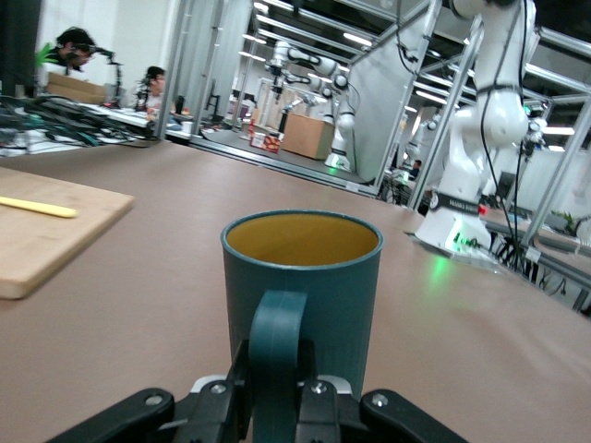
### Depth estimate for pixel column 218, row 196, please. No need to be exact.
85 cm

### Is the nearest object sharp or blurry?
Fairly sharp

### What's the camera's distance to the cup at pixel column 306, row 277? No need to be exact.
14 cm

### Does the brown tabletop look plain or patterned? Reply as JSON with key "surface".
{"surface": "plain"}

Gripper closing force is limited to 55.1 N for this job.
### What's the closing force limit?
55.1 N

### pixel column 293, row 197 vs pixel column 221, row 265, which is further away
pixel column 293, row 197

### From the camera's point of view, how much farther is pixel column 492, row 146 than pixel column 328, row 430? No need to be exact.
77 cm

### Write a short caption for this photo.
A gripper reaches for a mug on a brown table in a robotics lab.

